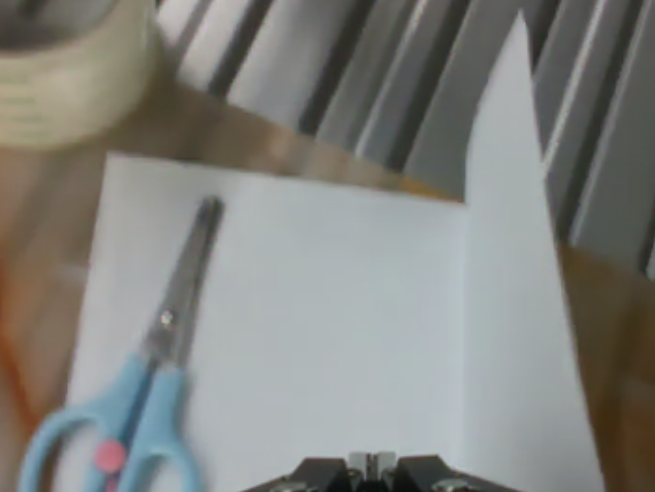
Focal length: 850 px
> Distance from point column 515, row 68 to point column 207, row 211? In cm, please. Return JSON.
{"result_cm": 15.3}
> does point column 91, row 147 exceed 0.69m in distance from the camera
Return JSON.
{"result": false}
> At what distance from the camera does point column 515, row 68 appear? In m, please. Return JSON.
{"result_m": 0.377}
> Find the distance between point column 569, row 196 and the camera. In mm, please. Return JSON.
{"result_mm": 367}
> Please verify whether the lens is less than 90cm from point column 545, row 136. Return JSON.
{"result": true}
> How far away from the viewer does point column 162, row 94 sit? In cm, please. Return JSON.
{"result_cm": 34.6}
